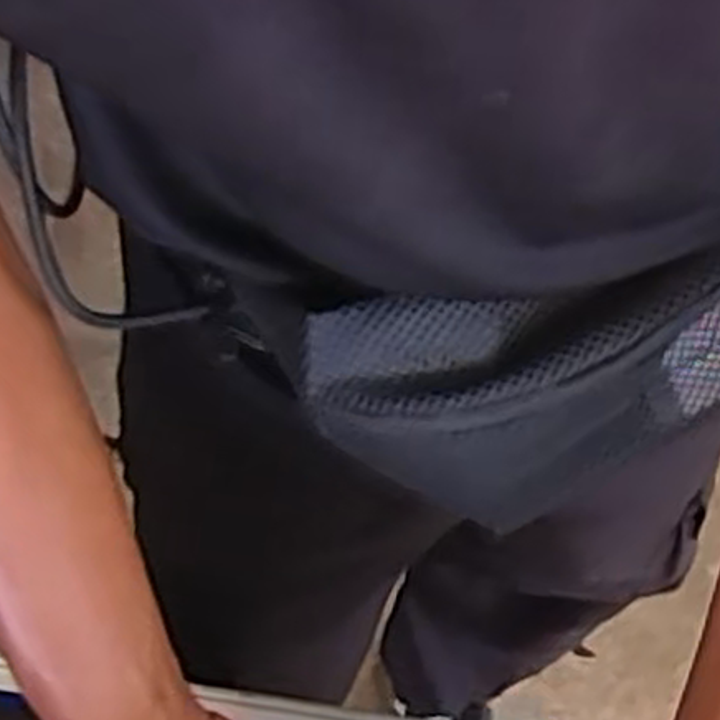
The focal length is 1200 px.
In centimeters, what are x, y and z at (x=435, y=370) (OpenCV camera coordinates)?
(2.8, 0.4, 44.5)

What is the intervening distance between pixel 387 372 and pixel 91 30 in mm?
173

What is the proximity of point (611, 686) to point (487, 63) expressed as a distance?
1.163 metres

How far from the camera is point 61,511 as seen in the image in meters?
0.447

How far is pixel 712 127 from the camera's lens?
0.352 m

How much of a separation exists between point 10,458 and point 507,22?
0.247 meters

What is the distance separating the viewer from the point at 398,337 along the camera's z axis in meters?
0.439

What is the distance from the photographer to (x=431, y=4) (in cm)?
27.8

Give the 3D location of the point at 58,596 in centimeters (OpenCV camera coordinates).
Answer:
(-10.9, 8.6, 44.5)

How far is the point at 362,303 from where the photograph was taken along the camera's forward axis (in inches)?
17.23

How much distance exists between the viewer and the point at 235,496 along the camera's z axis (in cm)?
58.9

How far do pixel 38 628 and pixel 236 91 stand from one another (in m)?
0.220

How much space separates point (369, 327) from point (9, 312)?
0.129 metres

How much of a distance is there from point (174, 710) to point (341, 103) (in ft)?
0.862

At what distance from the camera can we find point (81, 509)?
1.488ft

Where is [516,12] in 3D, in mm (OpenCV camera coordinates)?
(37, -81, 278)

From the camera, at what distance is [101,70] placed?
346 mm

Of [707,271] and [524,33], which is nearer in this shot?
[524,33]

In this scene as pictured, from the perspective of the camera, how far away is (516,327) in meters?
0.440
